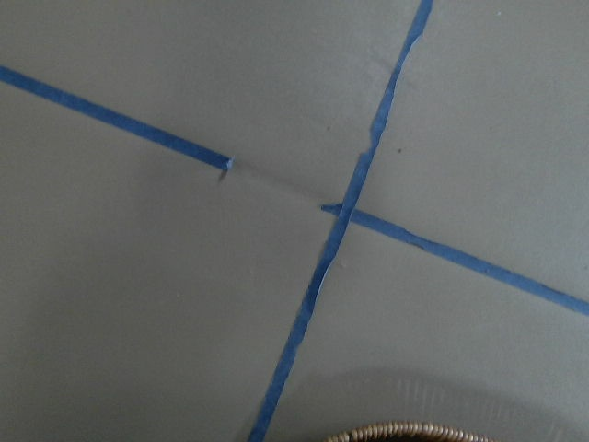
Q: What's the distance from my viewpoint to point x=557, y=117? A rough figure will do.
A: about 12 inches
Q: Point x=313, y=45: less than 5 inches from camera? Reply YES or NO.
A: NO
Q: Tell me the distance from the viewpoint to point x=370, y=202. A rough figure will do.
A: about 11 inches
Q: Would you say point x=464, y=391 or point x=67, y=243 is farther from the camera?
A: point x=464, y=391
